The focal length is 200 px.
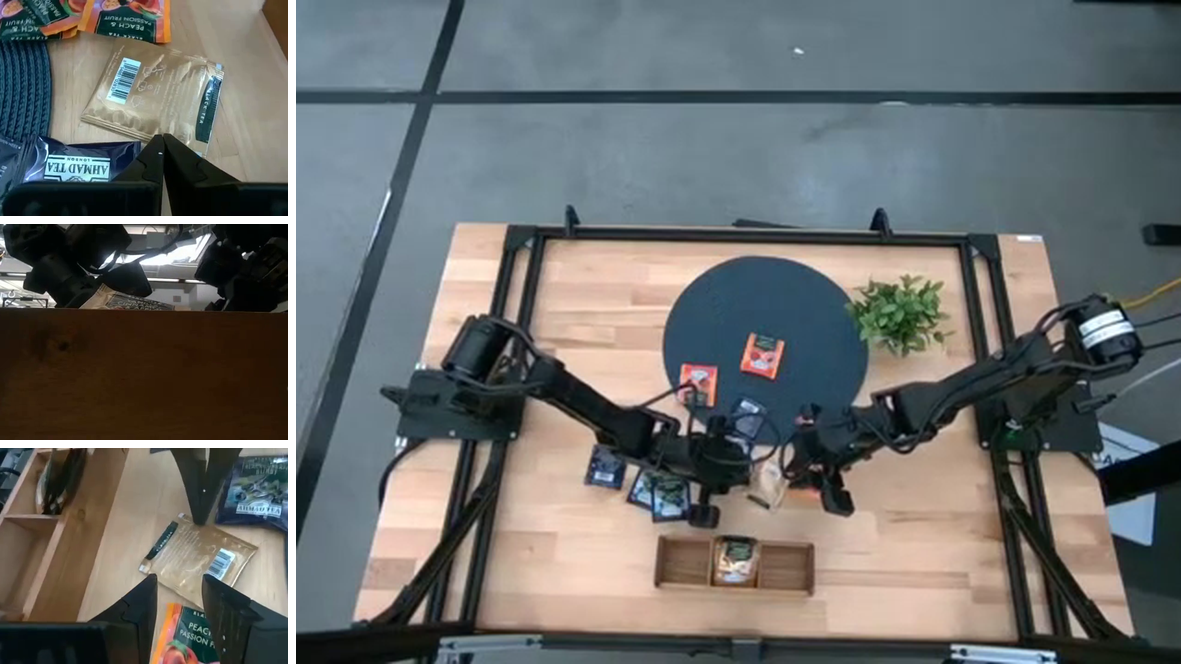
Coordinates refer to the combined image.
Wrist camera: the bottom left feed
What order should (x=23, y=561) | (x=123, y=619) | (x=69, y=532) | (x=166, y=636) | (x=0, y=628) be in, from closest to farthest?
(x=0, y=628), (x=123, y=619), (x=166, y=636), (x=69, y=532), (x=23, y=561)

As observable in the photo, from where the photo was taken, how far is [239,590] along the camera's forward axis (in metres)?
0.136

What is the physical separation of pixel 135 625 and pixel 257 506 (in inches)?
5.66

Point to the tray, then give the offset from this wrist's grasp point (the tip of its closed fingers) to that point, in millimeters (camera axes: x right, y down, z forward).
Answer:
(36, 519), offset (-111, -49, 64)

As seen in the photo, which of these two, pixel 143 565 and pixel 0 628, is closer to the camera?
pixel 0 628

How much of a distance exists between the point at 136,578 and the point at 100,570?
3.8cm

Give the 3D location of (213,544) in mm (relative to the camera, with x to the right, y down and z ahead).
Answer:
(56, -9, 154)

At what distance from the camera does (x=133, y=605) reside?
0.070 m

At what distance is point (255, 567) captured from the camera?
138 millimetres

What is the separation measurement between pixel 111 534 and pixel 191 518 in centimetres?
8.1

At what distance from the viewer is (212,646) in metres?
0.123

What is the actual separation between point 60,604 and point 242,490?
0.177m

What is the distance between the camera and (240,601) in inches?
2.79

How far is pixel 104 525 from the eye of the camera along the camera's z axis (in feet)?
0.663

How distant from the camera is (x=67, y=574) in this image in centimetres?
16.3

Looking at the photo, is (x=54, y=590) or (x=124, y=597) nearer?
(x=124, y=597)

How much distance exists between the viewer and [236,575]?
5.48 inches

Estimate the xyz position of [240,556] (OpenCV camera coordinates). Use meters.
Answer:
(0.074, 0.001, 0.143)
